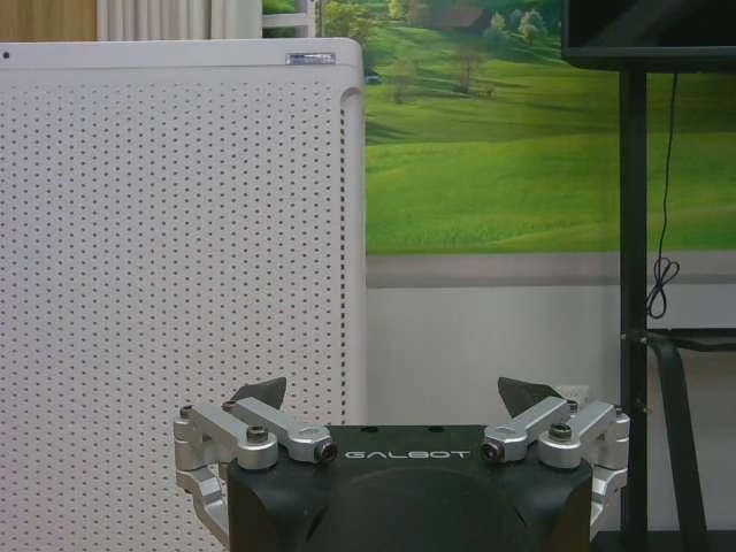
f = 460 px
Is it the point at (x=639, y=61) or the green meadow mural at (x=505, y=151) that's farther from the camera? the green meadow mural at (x=505, y=151)
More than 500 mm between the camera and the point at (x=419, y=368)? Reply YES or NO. YES
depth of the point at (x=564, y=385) roughly 114.3 cm
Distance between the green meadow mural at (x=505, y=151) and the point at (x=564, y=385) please roughly 61.1 cm
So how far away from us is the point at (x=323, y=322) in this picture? roughly 63.8 cm
